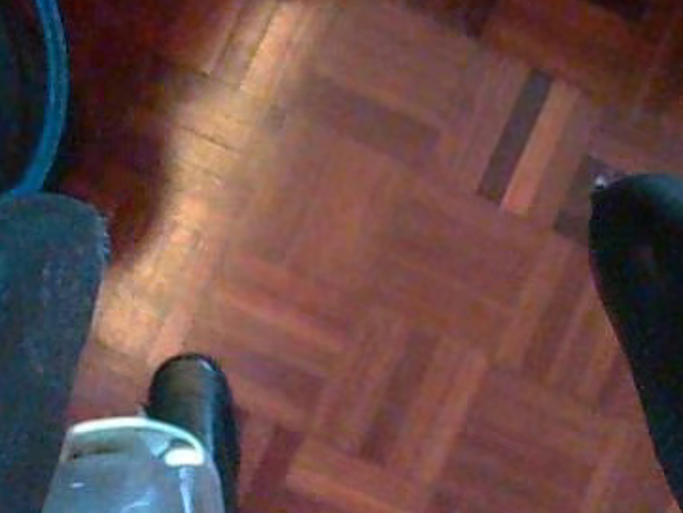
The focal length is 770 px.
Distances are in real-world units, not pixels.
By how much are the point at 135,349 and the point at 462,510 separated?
306 mm

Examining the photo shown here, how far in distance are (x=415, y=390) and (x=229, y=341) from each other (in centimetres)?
16.0

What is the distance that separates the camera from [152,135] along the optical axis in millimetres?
638

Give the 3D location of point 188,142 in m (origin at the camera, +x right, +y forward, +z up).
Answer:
(-0.128, 0.638, 0.094)

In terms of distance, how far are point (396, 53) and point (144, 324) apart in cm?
30.9

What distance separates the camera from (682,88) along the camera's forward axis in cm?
65.7

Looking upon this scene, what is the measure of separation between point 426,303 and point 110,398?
0.28 meters

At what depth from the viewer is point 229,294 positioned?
63.7cm

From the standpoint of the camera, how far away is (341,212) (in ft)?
2.10

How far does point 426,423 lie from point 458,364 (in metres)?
0.06

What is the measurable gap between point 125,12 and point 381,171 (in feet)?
0.82

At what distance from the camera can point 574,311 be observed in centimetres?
64.6

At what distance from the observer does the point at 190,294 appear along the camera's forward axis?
0.64 m

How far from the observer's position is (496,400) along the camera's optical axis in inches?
25.25

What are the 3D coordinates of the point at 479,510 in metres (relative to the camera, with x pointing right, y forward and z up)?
(0.116, 0.641, -0.214)

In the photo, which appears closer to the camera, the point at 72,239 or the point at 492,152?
the point at 72,239

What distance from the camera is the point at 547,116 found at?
2.135 ft

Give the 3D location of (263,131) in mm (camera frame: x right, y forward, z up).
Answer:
(-65, 640, 104)

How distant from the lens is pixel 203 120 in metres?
0.64

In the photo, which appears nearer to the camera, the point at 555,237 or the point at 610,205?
the point at 610,205

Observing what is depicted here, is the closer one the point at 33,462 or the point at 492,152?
the point at 33,462
